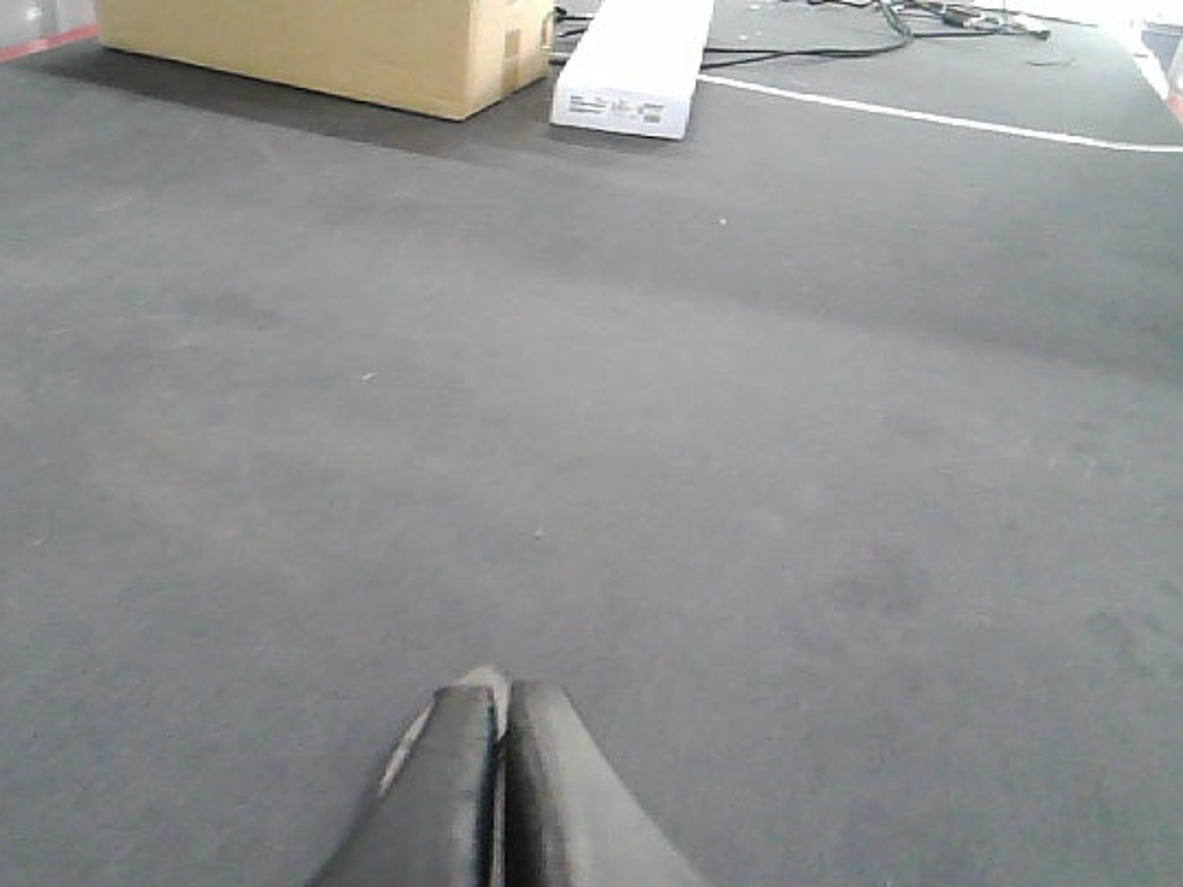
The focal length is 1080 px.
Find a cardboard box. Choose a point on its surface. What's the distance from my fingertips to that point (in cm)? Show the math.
Where the fingertips would meet: pixel (501, 763), depth ≈ 12.0 cm
Cardboard box: pixel (429, 55), depth ≈ 109.4 cm
Forward = object depth - fingertip depth = 109.4 - 12.0 = 97.4 cm
Right of the fingertips ≈ -7.2 cm
Down from the fingertips ≈ -46.9 cm
Distance = √(forward² + right² + down²) = √(97.4² + (-7.2)² + (-46.9)²) = 108.3 cm
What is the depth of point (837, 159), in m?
1.114
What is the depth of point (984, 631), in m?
0.513
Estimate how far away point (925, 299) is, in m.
0.836
